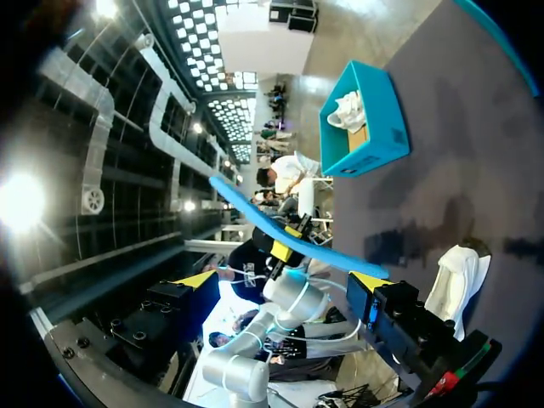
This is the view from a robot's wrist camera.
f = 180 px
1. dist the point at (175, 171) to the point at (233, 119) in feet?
11.2 feet
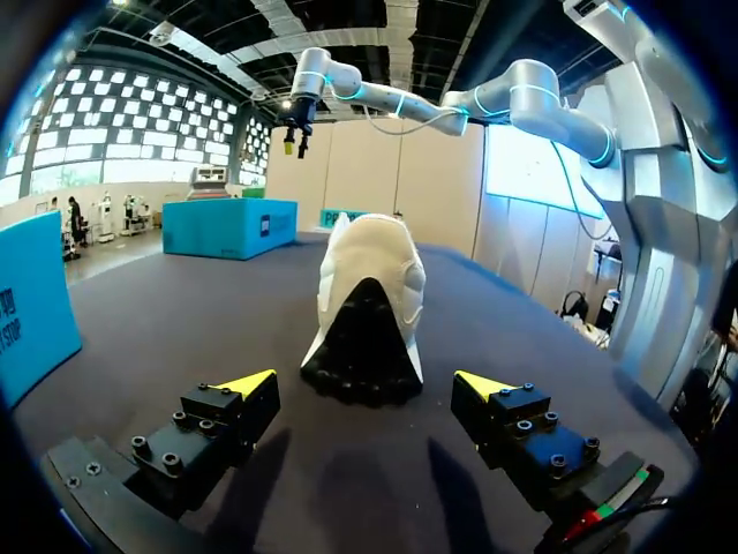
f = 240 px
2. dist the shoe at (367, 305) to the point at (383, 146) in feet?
8.0 feet
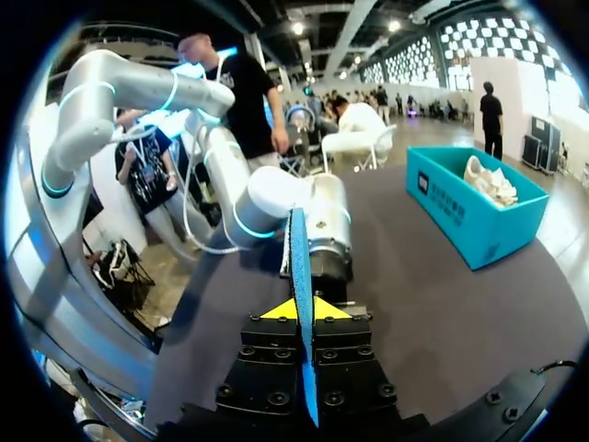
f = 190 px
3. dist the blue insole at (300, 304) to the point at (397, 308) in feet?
0.8 feet
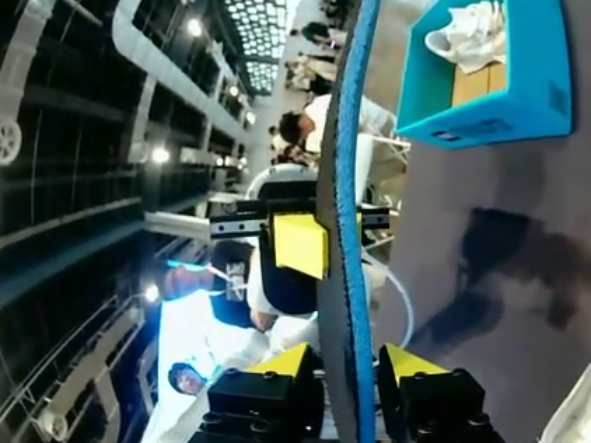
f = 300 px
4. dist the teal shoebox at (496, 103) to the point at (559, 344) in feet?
1.1 feet
